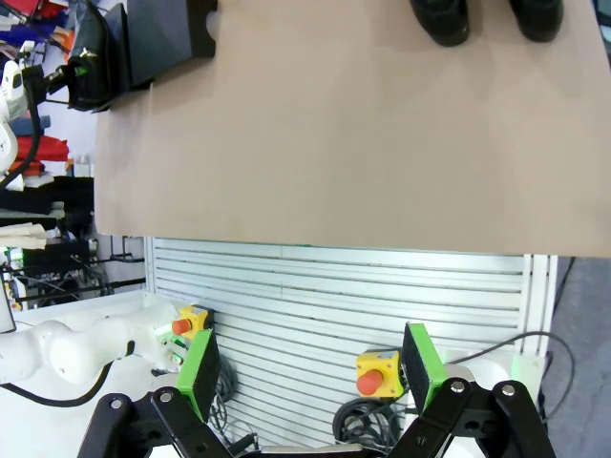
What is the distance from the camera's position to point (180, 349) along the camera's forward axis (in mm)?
882

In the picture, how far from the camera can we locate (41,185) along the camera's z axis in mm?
1542

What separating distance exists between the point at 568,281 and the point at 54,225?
2548mm

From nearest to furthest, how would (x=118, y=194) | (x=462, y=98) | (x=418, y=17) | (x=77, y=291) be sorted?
(x=418, y=17) → (x=462, y=98) → (x=118, y=194) → (x=77, y=291)

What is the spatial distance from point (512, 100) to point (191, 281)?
0.835 meters

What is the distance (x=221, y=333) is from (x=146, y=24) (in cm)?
76.5

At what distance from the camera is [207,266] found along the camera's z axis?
858 millimetres

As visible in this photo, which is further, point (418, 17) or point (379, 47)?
point (379, 47)

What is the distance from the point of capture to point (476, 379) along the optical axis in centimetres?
47.7

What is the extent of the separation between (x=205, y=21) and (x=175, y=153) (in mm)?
285

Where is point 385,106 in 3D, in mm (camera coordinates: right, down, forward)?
(110, -180, 452)

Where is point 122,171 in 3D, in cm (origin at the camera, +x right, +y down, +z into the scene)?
(-47.8, -16.8, 80.9)

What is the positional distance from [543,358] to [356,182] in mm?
430

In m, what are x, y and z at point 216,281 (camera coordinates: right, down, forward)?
(-0.224, 0.116, 0.845)

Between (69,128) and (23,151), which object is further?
(69,128)

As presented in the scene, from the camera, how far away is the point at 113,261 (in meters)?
2.589

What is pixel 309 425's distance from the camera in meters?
0.729

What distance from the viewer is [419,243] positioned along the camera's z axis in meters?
0.445

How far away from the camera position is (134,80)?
0.664 meters

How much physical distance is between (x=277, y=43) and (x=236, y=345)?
68.7cm

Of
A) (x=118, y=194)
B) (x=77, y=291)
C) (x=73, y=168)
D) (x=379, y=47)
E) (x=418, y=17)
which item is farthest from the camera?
(x=73, y=168)

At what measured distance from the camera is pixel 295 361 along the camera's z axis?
2.415 feet

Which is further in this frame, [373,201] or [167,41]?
[167,41]
